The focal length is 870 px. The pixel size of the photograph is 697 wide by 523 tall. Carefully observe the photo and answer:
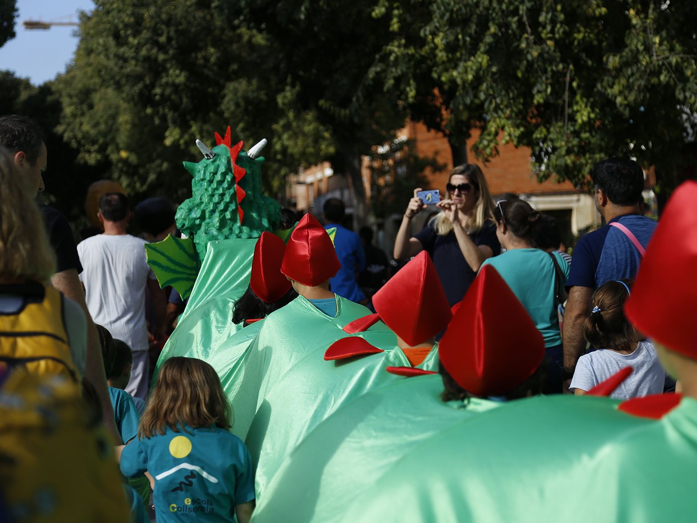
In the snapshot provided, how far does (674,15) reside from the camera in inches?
366

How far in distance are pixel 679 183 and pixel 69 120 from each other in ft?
74.2

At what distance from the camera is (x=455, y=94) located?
11.1 metres

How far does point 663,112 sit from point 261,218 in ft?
18.7

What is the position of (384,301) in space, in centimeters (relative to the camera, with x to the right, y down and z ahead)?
(12, 13, 289)

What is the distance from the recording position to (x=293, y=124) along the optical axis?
18847 mm

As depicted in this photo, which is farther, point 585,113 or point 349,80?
point 349,80

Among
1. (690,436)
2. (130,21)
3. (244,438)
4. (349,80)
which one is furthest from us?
(130,21)

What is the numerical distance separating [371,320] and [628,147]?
7.36 meters

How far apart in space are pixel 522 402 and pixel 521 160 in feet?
99.2

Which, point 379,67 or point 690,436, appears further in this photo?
point 379,67

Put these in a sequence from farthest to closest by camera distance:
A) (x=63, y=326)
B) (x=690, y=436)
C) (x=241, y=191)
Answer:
(x=241, y=191), (x=63, y=326), (x=690, y=436)

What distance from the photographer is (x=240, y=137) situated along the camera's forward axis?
1826 cm

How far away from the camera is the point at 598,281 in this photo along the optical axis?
404 cm

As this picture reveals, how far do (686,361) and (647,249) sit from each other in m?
0.22

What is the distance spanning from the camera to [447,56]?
9.92m

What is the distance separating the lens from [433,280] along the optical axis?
2824 mm

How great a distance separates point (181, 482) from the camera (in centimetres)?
304

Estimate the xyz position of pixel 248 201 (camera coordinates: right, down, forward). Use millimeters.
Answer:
(-642, -388, 5599)

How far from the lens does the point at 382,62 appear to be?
12.1 metres

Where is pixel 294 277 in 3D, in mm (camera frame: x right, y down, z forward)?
(-241, 74, 3931)

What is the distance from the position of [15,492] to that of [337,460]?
3.75 ft

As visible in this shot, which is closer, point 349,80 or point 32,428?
point 32,428
